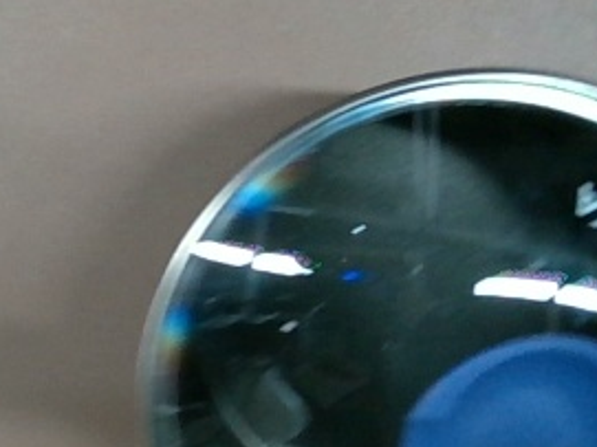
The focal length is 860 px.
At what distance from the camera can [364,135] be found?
21.9 cm

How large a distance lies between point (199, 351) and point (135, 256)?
0.09m

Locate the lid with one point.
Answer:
(432, 276)

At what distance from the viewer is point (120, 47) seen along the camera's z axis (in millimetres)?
293

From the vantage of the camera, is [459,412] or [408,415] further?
[408,415]

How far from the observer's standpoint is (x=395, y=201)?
0.23m

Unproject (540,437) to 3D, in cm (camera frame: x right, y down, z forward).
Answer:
(5.5, 5.0, 20.8)

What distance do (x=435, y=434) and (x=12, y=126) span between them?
0.18 m

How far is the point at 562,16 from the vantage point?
0.30 meters

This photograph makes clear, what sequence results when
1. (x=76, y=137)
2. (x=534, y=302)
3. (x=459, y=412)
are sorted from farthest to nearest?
(x=76, y=137) > (x=534, y=302) > (x=459, y=412)

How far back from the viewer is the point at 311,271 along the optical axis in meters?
0.23

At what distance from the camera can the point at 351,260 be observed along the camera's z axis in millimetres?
229

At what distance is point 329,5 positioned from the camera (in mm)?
297

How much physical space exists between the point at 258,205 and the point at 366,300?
4.0 centimetres

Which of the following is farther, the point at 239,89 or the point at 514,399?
the point at 239,89

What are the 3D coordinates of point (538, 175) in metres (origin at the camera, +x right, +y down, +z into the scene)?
(0.060, -0.012, 0.227)

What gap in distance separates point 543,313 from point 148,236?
13.8 centimetres

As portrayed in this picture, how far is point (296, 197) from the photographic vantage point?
22.1cm
